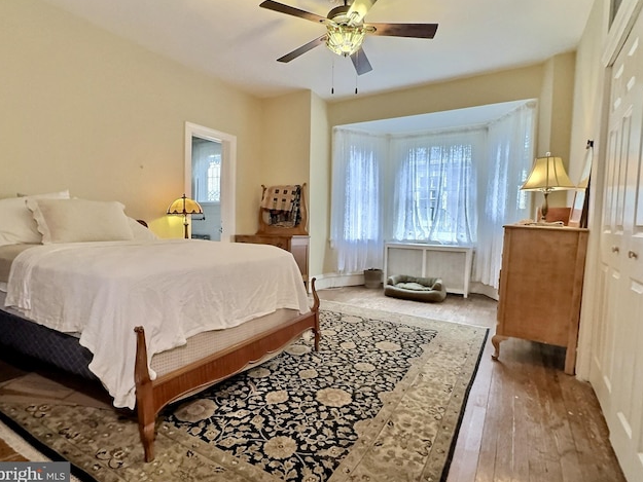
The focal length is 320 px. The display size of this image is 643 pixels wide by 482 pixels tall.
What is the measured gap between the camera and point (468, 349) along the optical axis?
262cm

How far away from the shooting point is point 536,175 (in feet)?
8.77

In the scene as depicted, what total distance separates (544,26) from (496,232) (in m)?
2.26

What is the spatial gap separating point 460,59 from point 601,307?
2915 mm

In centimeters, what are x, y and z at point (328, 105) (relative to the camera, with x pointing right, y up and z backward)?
(11, 212, -502)

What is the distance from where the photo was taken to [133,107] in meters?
3.41

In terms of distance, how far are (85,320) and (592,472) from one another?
7.38ft

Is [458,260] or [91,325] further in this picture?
[458,260]

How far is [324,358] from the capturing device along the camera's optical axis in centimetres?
241

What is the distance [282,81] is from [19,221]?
130 inches

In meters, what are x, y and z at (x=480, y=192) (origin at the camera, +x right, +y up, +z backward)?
(2.29, 0.70, -4.65)

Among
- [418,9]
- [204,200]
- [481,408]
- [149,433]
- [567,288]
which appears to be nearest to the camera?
[149,433]

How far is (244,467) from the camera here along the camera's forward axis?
1308mm

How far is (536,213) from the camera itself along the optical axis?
358cm

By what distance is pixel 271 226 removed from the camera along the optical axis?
16.0 ft

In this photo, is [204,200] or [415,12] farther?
[204,200]

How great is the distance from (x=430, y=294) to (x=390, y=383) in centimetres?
237

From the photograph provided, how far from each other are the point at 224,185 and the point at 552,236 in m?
3.88

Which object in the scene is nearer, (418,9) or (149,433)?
(149,433)

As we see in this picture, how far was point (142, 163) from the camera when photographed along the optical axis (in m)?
3.54

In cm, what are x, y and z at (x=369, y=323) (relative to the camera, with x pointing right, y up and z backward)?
(49, -83, -325)

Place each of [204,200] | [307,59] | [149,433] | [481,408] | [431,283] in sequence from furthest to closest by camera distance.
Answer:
[204,200] → [431,283] → [307,59] → [481,408] → [149,433]

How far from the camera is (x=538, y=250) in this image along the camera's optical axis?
2361mm
